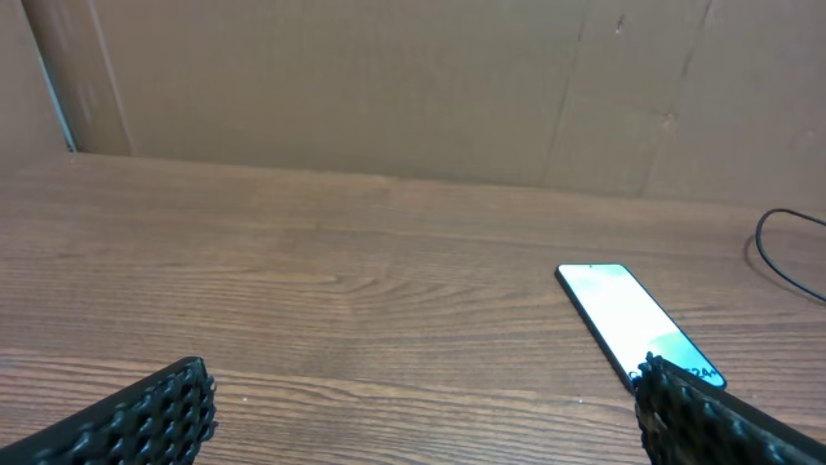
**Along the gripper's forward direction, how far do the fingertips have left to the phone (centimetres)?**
21.0 centimeters ahead.

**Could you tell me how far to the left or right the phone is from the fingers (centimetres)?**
It comes to 18.4 centimeters to the right.

